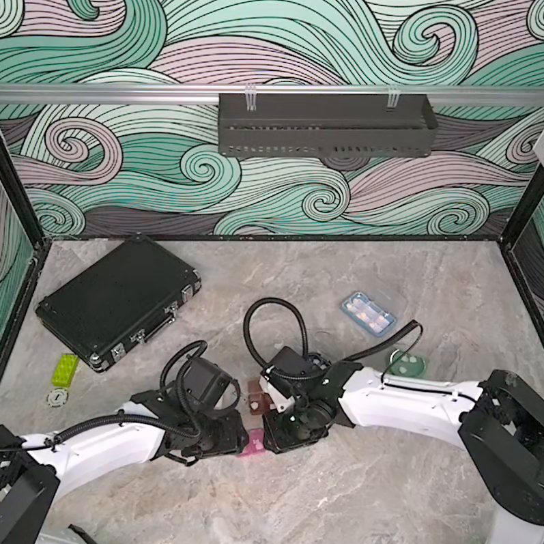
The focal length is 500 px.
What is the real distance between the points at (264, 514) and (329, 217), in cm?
70.9
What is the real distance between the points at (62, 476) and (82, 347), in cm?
52.2
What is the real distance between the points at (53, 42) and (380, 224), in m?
0.823
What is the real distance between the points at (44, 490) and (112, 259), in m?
0.740
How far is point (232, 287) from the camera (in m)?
1.146
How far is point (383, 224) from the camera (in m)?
1.249
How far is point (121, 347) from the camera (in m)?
0.982
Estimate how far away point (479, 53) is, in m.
0.931
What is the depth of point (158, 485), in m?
0.857
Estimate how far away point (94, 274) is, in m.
1.097
